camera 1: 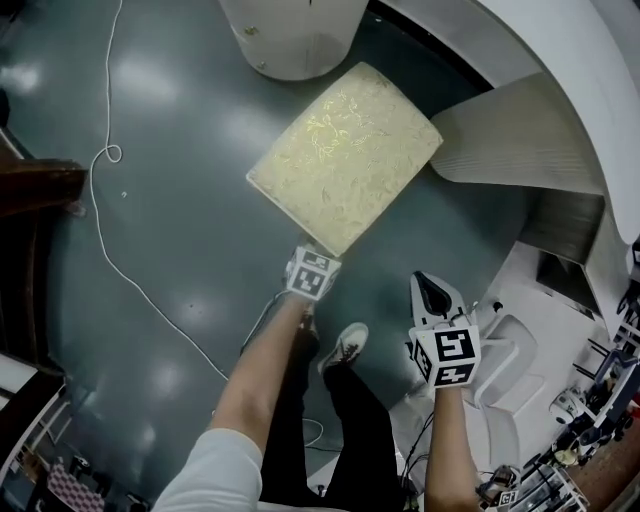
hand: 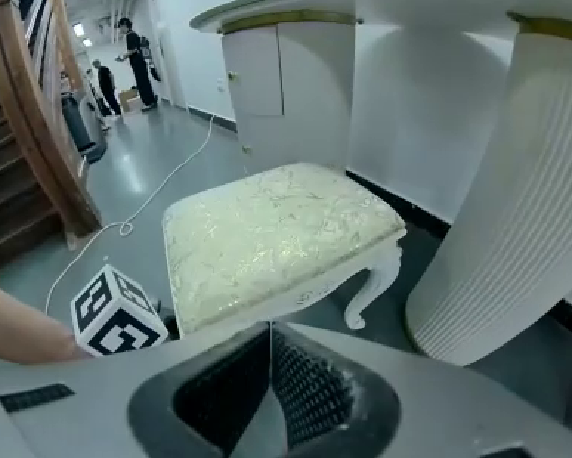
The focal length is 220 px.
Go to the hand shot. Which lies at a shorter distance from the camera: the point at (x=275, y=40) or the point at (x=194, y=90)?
the point at (x=275, y=40)
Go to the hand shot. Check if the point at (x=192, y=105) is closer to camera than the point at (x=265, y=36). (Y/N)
N
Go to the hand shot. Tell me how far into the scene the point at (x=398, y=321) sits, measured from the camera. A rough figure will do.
around 628 mm
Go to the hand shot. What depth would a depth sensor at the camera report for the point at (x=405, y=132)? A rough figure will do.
around 768 mm
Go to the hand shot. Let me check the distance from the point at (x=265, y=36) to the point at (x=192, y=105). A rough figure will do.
around 2429 mm
